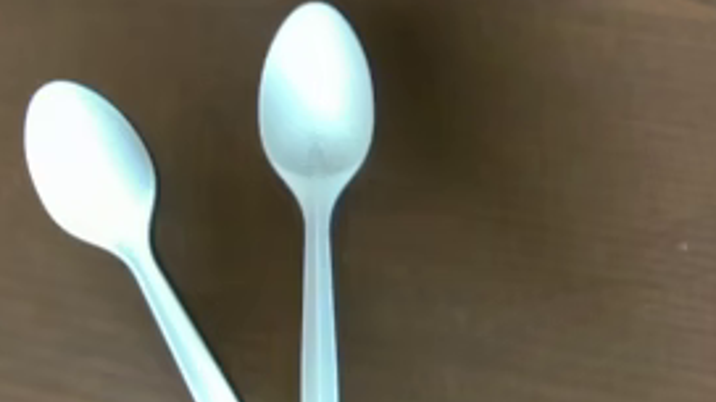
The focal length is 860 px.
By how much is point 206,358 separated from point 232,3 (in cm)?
12.2

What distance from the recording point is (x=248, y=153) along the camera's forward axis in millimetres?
283

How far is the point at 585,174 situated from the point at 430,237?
0.187ft

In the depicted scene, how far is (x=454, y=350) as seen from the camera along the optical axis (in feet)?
0.89

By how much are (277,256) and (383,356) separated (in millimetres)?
46

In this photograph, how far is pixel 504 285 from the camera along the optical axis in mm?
278

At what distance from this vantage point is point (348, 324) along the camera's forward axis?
27.1 centimetres

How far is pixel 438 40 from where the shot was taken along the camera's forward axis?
0.30 m

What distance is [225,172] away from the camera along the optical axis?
281 millimetres

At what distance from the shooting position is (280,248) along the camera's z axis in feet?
0.91

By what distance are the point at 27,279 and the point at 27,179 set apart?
0.03m

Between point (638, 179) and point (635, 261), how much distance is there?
0.03m

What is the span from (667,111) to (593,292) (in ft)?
0.23

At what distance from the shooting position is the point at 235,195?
10.99 inches

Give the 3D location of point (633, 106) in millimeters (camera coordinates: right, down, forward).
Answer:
(93, -32, 299)

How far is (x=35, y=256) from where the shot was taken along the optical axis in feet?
0.88

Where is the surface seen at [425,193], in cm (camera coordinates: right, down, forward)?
(2.2, -0.2, 28.4)

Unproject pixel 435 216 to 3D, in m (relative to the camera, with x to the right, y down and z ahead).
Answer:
(0.025, 0.006, 0.283)
